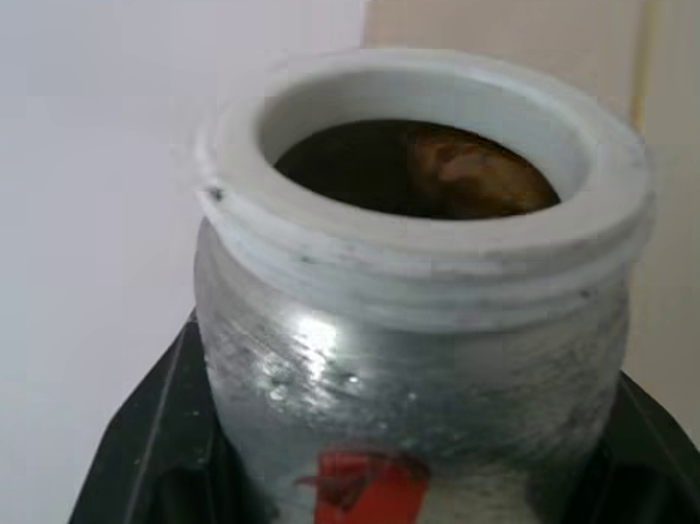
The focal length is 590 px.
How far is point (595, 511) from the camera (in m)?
0.064
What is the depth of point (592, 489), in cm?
6.3
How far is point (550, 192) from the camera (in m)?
0.062
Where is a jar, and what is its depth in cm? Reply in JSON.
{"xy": [412, 373], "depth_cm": 5.2}
